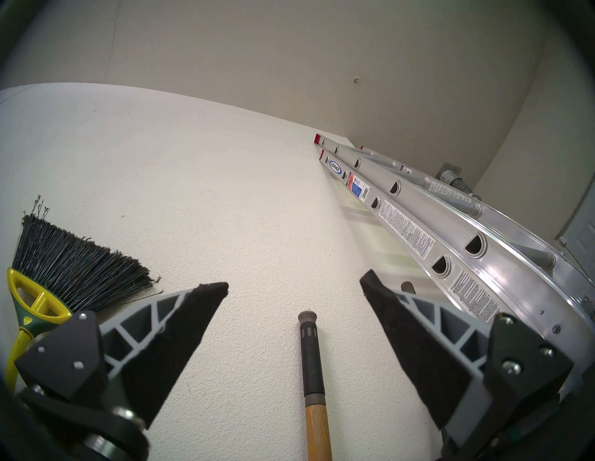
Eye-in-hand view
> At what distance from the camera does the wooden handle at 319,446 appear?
The wooden handle at 319,446 sits 10.8 in from the camera.
